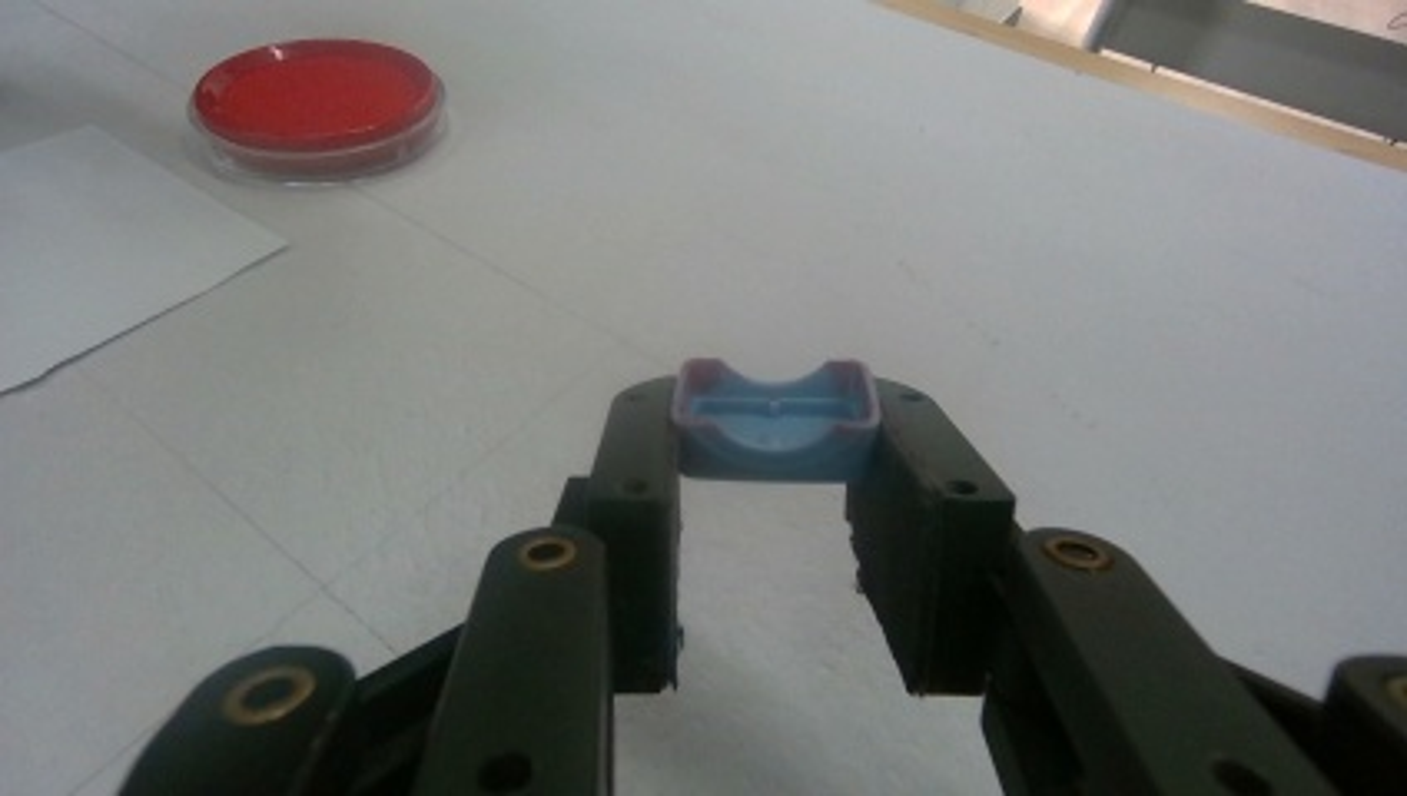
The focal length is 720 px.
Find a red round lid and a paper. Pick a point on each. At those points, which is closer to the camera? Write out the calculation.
Red round lid: pixel (313, 94), depth ≈ 24.4 cm
Paper: pixel (121, 240), depth ≈ 20.3 cm
Comparison: 20.3 < 24.4
Closer to the camera: paper
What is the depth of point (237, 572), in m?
0.14
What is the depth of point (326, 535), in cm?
14.8
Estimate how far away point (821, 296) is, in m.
0.22
